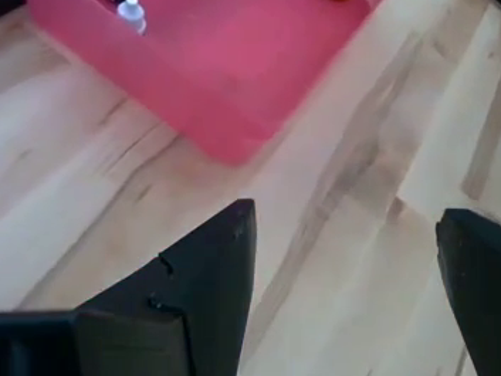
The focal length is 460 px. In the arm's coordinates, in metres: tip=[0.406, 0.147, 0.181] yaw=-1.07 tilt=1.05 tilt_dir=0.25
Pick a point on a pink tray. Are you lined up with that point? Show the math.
Pink tray: at (236, 131)
Where the gripper would land if lowered straight down: (205, 363)
Gap right in the image ≈ -0.009 m, ignoring height (the point only appears right of the landing spot because of the viewpoint)
Gap up in the image ≈ 0.107 m
Image right, in the arm's axes = (cos(yaw), sin(yaw)) = (cos(-1.07), sin(-1.07)) = (0.480, -0.877)
Image up, in the arm's axes = (-sin(yaw), cos(yaw)) = (0.877, 0.480)
Move = gap right × image right + gap up × image up = -0.009 × (0.480, -0.877) + 0.107 × (0.877, 0.480) = (0.090, 0.059) m
Target = tip + move = (0.406, 0.147) + (0.090, 0.059) = (0.496, 0.206) m
Length of the move = √(0.090² + 0.059²) = 0.108 m
Lined up (within 0.02 m)? 0.108 ≥ 0.02, so no
